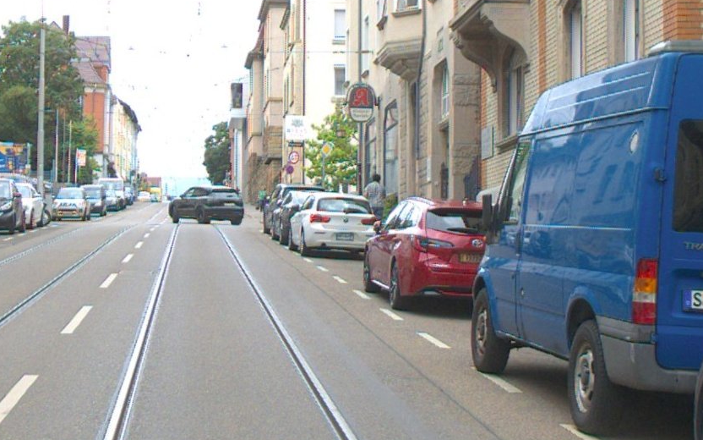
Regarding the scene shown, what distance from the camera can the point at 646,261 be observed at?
27.2 ft

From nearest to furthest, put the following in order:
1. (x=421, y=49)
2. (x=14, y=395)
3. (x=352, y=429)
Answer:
(x=352, y=429)
(x=14, y=395)
(x=421, y=49)

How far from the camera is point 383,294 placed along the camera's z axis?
20.4 metres

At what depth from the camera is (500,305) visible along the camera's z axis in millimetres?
11622

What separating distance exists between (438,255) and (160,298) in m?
3.79

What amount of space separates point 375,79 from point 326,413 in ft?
120

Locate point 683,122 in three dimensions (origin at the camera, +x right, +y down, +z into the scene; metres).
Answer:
(1.97, -0.56, 8.32)

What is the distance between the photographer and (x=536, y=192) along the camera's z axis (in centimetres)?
1079

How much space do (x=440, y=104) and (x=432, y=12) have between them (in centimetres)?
234

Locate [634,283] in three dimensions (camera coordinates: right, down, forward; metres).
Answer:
(1.71, 0.37, 8.54)

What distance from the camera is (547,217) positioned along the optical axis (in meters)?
10.3

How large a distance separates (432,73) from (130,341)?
22.8 meters

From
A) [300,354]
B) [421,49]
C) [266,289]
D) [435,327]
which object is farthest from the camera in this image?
[421,49]

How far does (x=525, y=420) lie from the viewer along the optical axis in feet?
30.7

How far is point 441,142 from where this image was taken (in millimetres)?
34903

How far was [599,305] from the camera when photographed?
9362 mm

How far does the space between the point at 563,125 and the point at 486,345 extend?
2.57 metres

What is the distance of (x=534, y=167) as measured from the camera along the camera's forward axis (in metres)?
10.9

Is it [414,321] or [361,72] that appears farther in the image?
[361,72]

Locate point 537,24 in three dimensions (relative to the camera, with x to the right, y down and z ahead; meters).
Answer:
(3.32, -3.36, 24.80)

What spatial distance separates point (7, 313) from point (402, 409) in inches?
290

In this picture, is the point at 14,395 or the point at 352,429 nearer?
the point at 352,429

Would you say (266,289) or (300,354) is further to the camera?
(266,289)
